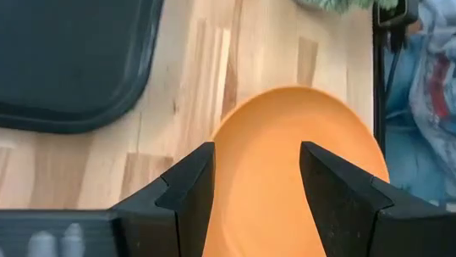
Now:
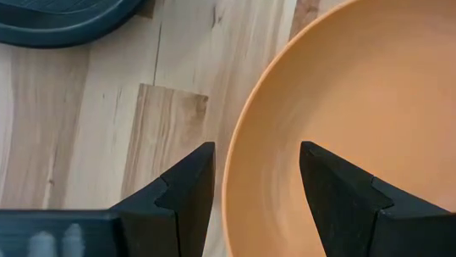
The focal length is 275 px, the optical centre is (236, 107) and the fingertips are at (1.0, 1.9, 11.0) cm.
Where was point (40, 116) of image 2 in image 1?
[53, 182]
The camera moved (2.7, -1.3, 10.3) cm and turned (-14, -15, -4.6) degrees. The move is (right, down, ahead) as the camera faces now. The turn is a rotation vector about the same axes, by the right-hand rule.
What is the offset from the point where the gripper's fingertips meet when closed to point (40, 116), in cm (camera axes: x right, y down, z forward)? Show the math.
Same point in image 1: (53, 182)
Lens distortion: small
Without the rotation = (53, 182) rotated by (14, 15, 4.6) degrees = (145, 98)
Disparity in x = 145 - 40 = 105 px
Pixels from centre = 145 - 236 = -91 px
Depth = (focal length · move right - pixels from centre · move ahead) / disparity = (275 · 2.7 - (-91) · 10.3) / 105 = (742.5 - (-937.3)) / 105 = 1679.8 / 105 = 16.0 cm
Right of the camera ≈ -11.6 cm
Down from the camera ≈ 0.5 cm
Offset = (right, down, depth) - fingertips = (-11.6, 0.5, 16.0) - (1.0, 1.9, 11.0) = (-12.6, -1.4, 5.0) cm
Between the fingers? no
